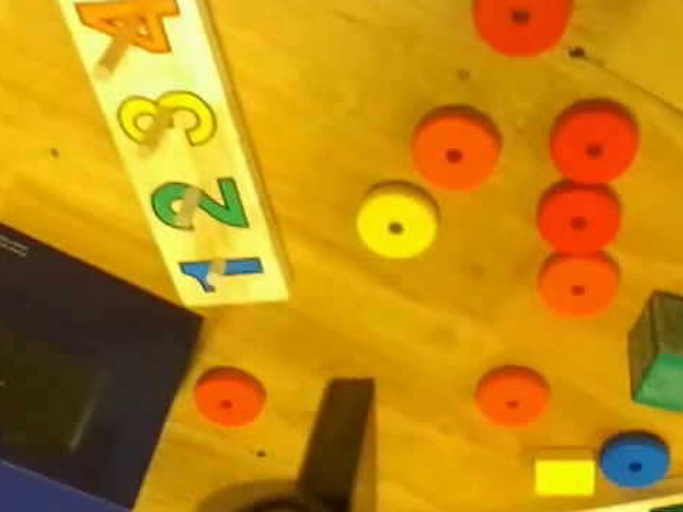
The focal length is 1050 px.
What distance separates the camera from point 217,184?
47.1 centimetres

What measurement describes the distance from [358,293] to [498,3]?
0.565ft

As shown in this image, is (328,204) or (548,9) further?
(328,204)

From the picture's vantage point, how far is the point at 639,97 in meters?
0.420

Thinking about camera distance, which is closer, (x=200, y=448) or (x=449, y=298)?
(x=449, y=298)

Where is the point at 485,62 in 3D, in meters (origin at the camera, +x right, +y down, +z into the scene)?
(0.059, -0.079, 0.422)

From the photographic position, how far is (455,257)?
490 millimetres

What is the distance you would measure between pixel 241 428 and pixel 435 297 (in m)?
0.152

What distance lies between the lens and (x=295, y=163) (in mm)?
470

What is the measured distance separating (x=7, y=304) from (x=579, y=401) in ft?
0.929

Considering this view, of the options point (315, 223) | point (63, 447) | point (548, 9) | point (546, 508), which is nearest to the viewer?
point (548, 9)

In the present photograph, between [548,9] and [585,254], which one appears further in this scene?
[585,254]

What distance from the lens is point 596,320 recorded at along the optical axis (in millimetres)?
501

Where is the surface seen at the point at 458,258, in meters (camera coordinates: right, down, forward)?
(0.056, 0.001, 0.490)

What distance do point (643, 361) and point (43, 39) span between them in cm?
29.6

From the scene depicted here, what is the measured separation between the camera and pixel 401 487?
60.5cm

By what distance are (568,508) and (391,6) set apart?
31.7 centimetres

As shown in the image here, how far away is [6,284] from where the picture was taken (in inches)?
19.62

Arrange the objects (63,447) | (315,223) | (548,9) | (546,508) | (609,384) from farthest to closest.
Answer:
(546,508), (609,384), (315,223), (63,447), (548,9)

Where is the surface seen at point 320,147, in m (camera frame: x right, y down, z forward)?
(-0.008, -0.047, 0.462)

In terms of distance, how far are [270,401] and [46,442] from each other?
14.9 cm

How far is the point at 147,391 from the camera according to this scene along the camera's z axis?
493 millimetres

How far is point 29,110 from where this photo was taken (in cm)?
47.6
